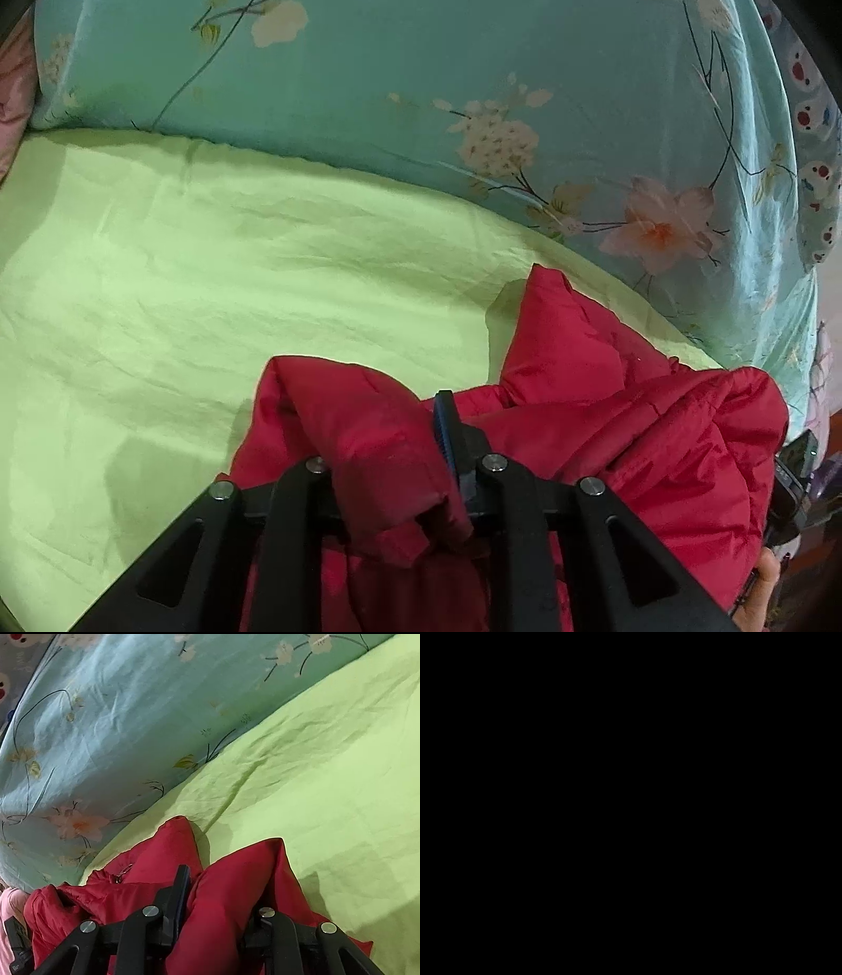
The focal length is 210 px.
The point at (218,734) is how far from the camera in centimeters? 20.2 cm.
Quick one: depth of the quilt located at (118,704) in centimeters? 17.0 cm.
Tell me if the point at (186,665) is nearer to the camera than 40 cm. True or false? True.
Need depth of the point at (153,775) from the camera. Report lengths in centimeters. 23.1 cm.
